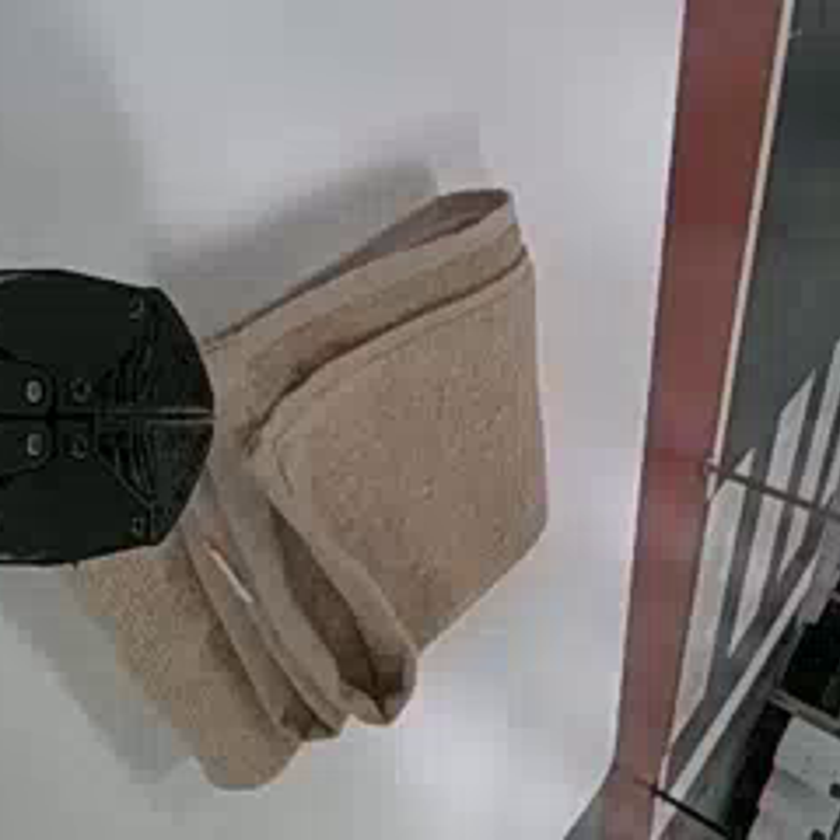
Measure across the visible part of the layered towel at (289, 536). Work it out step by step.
Real size ≈ 19.7 cm
Opposite edges: (120, 643), (535, 383)
Size in the image = √((535 − 120)² + (643 − 383)²) = 490 px
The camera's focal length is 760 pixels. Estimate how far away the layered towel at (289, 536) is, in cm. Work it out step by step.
Distance = focal length × real size / size in the image = 760 × 19.7 / 490 = 30.6 cm
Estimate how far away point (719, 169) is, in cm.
259.0
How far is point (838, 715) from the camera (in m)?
7.94
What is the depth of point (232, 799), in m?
0.36
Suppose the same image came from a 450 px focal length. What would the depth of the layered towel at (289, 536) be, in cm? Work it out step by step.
Distance = focal length × real size / size in the image = 450 × 19.7 / 490 = 18.1 cm
